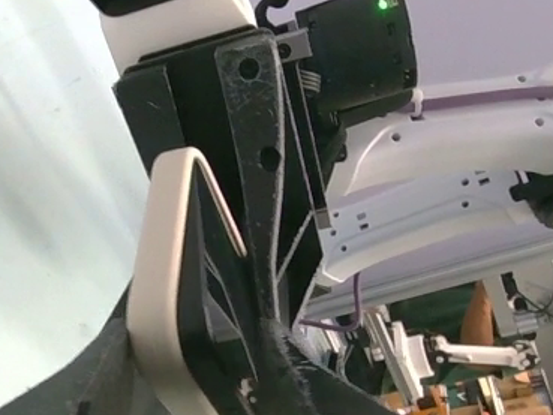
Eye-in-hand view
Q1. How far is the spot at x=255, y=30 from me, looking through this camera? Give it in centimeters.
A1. 23.3

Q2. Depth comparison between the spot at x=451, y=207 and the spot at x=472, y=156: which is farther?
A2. spot at x=451, y=207

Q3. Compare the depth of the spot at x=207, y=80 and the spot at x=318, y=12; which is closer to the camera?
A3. spot at x=207, y=80

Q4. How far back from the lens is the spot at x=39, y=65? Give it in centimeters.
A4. 51.9

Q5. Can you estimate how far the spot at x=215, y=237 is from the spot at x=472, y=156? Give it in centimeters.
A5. 24.3

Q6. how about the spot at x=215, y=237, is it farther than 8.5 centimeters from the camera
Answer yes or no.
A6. Yes

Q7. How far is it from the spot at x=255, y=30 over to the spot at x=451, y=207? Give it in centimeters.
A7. 31.9

